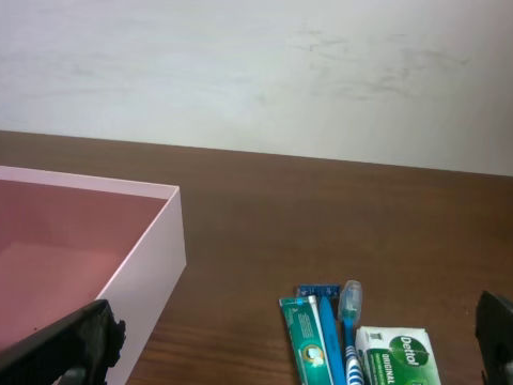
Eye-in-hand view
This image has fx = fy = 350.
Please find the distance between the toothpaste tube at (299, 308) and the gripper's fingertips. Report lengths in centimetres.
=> approx. 22.2 centimetres
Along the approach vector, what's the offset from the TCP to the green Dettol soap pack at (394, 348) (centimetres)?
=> approx. 11.0 centimetres
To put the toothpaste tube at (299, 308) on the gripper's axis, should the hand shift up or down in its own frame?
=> down
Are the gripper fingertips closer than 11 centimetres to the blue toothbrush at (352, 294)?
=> no
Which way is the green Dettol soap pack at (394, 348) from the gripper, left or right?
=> right
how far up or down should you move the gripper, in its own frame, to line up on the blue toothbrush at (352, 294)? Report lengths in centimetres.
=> down: 13.9 centimetres
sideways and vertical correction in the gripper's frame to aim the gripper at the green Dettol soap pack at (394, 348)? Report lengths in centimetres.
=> right: 8.2 centimetres, down: 13.7 centimetres
